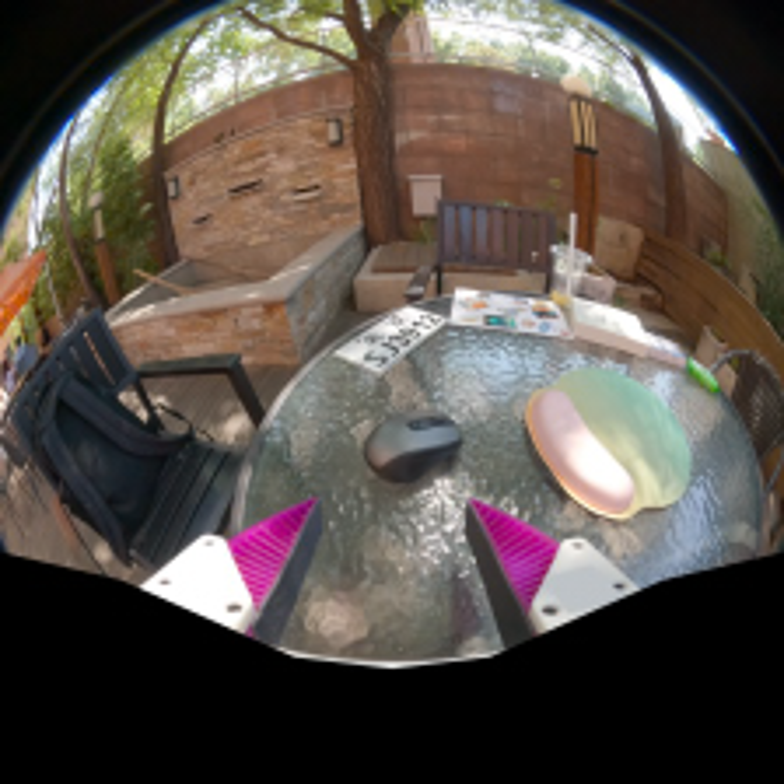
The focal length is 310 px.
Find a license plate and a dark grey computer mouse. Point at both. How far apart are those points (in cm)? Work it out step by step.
License plate: at (386, 337), depth ≈ 44.8 cm
Dark grey computer mouse: at (414, 446), depth ≈ 25.5 cm
Gap across the image ≈ 12.8 cm
Depth gap = 44.8 − 25.5 = 19.3 cm
Total distance = √(gap across the image² + depth gap²) = √(12.8² + 19.3²) = 23.2 cm
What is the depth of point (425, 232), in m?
2.913
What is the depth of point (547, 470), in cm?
25.6
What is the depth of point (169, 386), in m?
1.658
